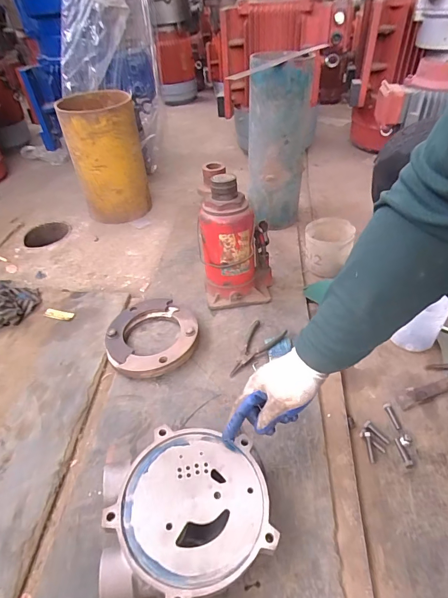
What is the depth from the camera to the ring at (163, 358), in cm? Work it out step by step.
Edge pixels: (105, 336), (198, 336)
True size across the line of sight ≈ 19.9 cm
Size in the image = 198 − 105 = 93 px
Focal length ≈ 350 px
Depth = focal length × true size / size in the image = 350 × 19.9 / 93 = 74.9 cm
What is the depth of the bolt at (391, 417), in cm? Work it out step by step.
Edge pixels: (385, 403), (400, 430)
True size across the line of sight ≈ 5.3 cm
Size in the image = √((400 − 385)² + (430 − 403)²) = 31 px
Depth = focal length × true size / size in the image = 350 × 5.3 / 31 = 59.8 cm
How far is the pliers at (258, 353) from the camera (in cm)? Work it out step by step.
Edge pixels: (258, 320), (232, 377)
True size across the line of sight ≈ 12.7 cm
Size in the image = √((258 − 232)² + (377 − 320)²) = 63 px
Depth = focal length × true size / size in the image = 350 × 12.7 / 63 = 70.6 cm
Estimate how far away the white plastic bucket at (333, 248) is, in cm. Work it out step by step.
Edge pixels: (330, 217), (330, 278)
True size across the line of sight ≈ 15.8 cm
Size in the image = 278 − 217 = 61 px
Depth = focal length × true size / size in the image = 350 × 15.8 / 61 = 90.7 cm
